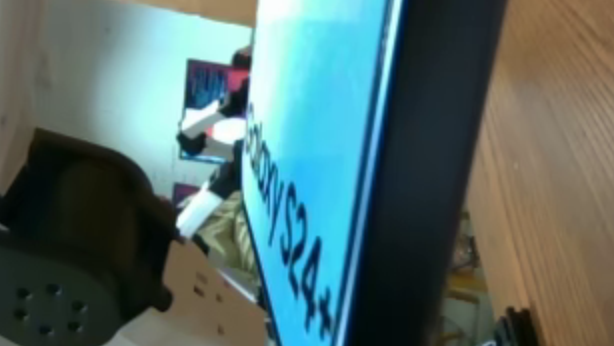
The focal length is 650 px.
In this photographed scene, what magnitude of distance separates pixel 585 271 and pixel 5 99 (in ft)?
1.336

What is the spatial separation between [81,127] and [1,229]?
378.4 cm

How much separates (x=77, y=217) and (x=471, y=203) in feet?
1.711

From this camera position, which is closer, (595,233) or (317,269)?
(317,269)

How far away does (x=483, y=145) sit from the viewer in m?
0.714

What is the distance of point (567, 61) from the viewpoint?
56.7 cm

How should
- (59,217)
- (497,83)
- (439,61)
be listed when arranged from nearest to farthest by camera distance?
(439,61)
(59,217)
(497,83)

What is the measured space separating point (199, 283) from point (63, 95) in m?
3.720

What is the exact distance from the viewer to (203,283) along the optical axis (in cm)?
33.3

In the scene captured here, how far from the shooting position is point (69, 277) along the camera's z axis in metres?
0.270

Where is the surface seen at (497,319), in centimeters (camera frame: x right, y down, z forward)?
(17.9, 13.8, 60.5)

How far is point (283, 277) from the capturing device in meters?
0.073

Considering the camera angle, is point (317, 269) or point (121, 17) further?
point (121, 17)

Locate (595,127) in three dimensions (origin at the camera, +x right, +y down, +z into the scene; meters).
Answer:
(0.223, -0.035, 0.504)

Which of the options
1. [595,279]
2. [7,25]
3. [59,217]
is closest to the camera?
[7,25]

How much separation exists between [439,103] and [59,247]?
25.5 centimetres

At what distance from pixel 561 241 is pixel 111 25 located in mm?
3470

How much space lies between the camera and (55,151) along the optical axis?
309 mm

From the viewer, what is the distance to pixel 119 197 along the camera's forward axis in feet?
1.015

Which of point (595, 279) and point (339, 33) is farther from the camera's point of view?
point (595, 279)

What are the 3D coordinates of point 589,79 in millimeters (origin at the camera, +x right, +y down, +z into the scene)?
(226, -75, 524)

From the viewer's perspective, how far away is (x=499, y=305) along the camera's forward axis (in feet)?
1.980

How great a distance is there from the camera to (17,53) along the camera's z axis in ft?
0.812
